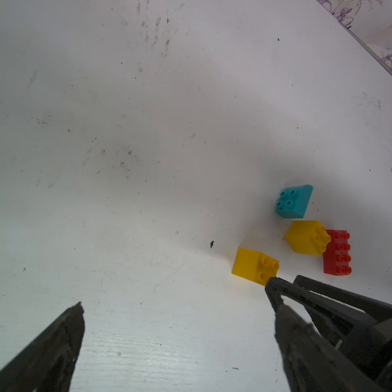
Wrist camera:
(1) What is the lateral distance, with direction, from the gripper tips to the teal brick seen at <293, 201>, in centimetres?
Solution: Right 16 cm
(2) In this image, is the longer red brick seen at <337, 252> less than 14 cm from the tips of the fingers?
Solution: No
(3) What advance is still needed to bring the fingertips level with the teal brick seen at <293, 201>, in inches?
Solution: 8 in
